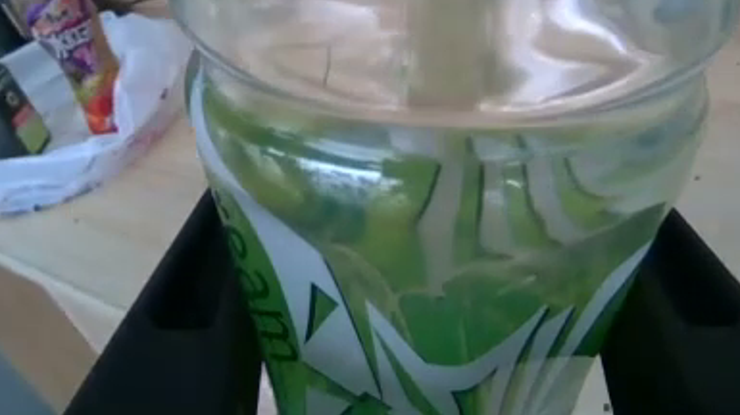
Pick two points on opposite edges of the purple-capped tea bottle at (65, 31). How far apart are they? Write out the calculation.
Real size ≈ 5.8 cm
Opposite edges: (43, 46), (96, 12)
Size in pixels = √((96 − 43)² + (46 − 12)²) = 63 px
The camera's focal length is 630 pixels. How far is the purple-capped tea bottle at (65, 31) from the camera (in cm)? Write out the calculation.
Depth = focal length × real size / size in pixels = 630 × 5.8 / 63 = 58.0 cm
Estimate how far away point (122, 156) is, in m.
0.583
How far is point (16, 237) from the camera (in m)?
0.549
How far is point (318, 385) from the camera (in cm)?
8.7
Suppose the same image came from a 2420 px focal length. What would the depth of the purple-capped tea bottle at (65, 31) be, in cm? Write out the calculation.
Depth = focal length × real size / size in pixels = 2420 × 5.8 / 63 = 222.8 cm
